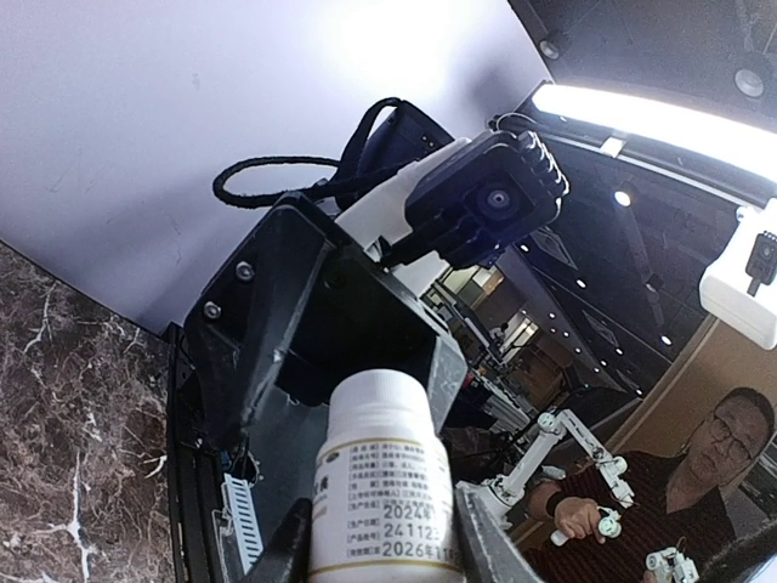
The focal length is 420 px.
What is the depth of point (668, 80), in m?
2.03
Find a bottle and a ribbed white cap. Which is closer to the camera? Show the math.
Bottle: pixel (381, 491), depth ≈ 7.8 cm
Ribbed white cap: pixel (379, 391), depth ≈ 10.5 cm
Comparison: 7.8 < 10.5
Closer to the camera: bottle
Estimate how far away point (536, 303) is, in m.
5.29
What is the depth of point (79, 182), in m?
0.56
